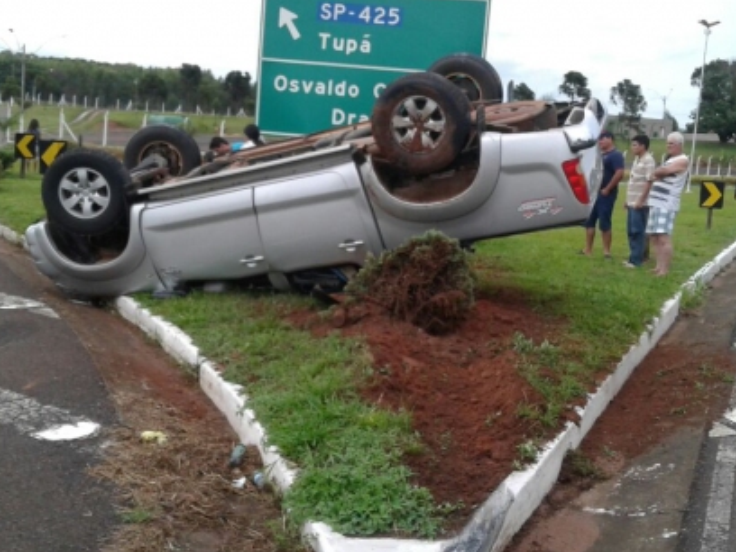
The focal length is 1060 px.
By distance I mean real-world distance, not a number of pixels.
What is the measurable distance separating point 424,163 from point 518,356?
1838 millimetres

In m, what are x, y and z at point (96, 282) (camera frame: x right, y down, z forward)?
(-2.30, 0.05, 9.01)

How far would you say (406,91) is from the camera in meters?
7.82

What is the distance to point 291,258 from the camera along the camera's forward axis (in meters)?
8.37

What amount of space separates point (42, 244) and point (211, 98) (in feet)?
188

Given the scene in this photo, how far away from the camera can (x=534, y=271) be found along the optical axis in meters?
11.0

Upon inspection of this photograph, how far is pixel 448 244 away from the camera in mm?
7095

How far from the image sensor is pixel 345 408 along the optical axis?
5.48 m

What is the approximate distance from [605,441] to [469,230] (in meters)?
2.27

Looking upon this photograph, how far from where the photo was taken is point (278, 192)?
8.24m

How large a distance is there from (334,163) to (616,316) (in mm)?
2617

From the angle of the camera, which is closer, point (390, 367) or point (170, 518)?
point (170, 518)

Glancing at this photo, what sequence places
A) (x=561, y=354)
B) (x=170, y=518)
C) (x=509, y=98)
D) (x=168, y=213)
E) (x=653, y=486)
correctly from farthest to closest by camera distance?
(x=509, y=98) > (x=168, y=213) > (x=561, y=354) > (x=653, y=486) > (x=170, y=518)

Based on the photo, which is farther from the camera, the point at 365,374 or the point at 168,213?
the point at 168,213

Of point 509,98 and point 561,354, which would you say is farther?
point 509,98

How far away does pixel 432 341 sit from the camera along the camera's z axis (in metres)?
6.81

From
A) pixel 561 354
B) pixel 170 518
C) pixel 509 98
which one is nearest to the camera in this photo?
pixel 170 518

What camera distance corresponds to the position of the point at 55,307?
890 centimetres

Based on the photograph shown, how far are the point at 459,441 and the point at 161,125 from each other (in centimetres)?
609

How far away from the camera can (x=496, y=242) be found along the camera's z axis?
14.2 meters

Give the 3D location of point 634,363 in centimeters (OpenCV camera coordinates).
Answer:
(201, 66, 798)

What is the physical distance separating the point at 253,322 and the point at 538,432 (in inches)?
111

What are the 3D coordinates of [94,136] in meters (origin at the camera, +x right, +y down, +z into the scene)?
(-11.24, -5.75, 43.81)
